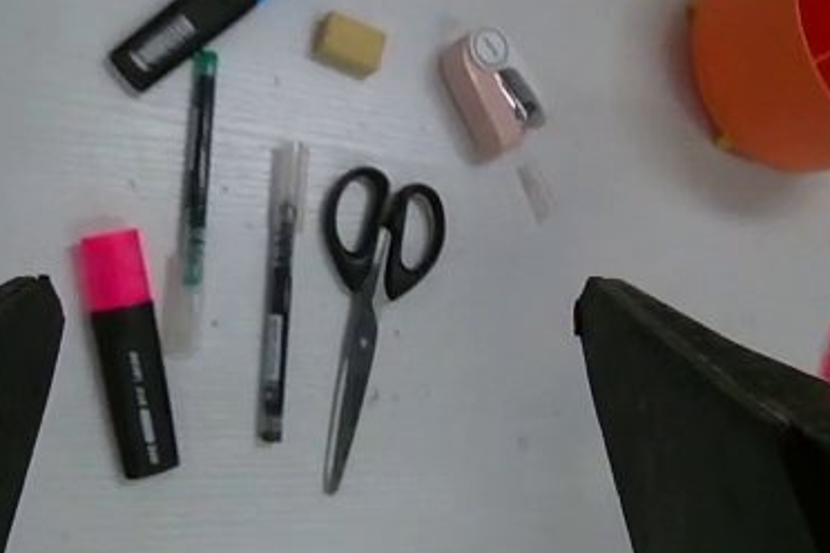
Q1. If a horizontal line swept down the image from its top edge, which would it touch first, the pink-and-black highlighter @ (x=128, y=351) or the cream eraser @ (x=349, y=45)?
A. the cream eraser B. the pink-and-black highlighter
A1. A

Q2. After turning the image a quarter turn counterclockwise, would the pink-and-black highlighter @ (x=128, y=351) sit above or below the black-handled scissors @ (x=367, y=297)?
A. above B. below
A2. B

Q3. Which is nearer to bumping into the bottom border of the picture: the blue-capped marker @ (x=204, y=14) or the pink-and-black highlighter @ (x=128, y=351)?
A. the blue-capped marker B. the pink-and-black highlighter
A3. B

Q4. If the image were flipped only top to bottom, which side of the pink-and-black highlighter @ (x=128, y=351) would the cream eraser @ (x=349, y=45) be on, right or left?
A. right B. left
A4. A

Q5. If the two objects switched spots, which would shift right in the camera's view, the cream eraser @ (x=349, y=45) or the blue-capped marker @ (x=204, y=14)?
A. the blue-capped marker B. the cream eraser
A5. A

